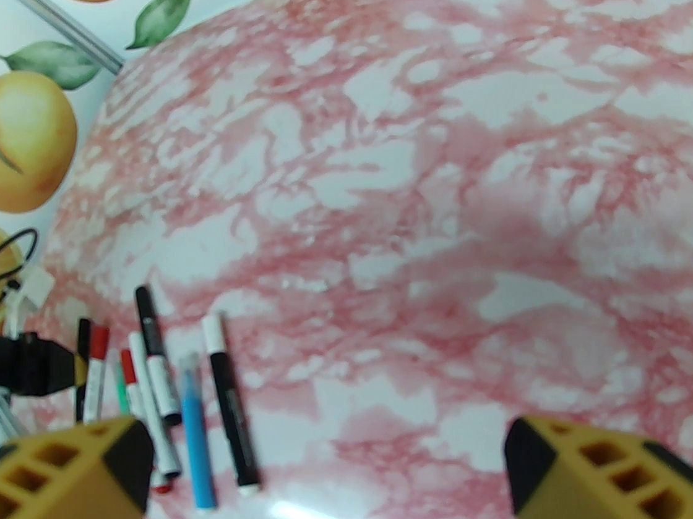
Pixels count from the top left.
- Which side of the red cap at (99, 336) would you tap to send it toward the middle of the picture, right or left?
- left
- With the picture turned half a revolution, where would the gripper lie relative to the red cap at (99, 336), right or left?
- left
